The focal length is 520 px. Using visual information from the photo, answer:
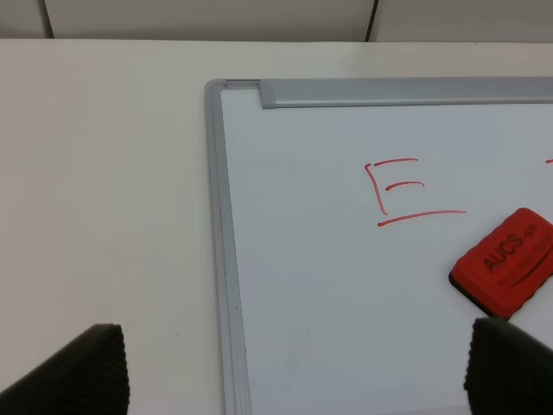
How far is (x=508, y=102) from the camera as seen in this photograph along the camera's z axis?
23.11 inches

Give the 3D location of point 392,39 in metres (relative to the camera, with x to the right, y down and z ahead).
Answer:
(0.144, -0.203, 0.652)

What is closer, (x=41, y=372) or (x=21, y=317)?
(x=41, y=372)

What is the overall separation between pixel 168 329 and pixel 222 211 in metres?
0.117

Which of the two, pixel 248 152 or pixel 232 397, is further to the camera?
pixel 248 152

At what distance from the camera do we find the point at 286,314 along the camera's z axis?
395 millimetres

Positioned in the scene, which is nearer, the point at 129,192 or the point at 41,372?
the point at 41,372

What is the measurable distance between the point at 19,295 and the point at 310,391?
0.221 meters

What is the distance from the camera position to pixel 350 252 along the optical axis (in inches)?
17.26

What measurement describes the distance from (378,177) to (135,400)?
0.286 metres

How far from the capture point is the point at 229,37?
2.076 ft

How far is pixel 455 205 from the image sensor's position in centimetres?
48.7

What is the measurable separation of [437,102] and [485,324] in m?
0.504

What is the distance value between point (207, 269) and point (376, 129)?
0.782ft

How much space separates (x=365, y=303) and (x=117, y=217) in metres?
0.215

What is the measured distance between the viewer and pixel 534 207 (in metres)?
0.491

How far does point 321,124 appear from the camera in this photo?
538 millimetres

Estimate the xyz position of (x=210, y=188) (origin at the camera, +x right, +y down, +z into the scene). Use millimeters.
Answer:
(-58, -14, 471)

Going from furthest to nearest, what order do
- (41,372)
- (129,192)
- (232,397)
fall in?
(129,192) > (232,397) > (41,372)

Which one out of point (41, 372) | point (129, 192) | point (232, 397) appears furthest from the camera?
point (129, 192)

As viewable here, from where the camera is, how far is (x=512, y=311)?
0.408 meters

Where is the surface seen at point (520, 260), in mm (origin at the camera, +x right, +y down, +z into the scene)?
(203, 46, 439)

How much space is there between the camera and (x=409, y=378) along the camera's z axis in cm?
37.1
